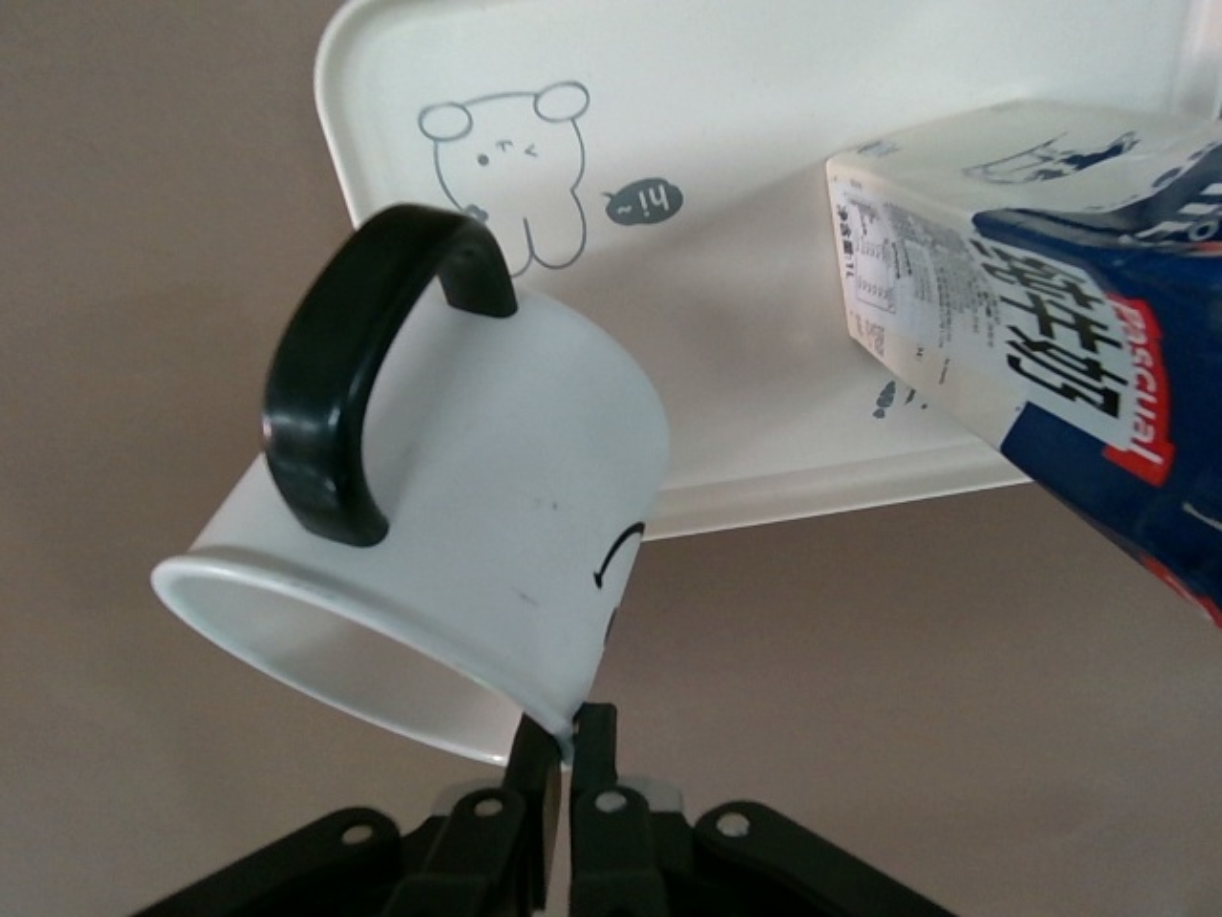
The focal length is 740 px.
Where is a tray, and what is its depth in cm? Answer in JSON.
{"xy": [638, 144], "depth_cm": 26.0}
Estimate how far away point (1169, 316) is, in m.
0.138
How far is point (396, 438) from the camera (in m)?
0.132
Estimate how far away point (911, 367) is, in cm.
24.7
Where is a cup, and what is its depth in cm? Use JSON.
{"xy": [417, 558], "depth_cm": 12.5}
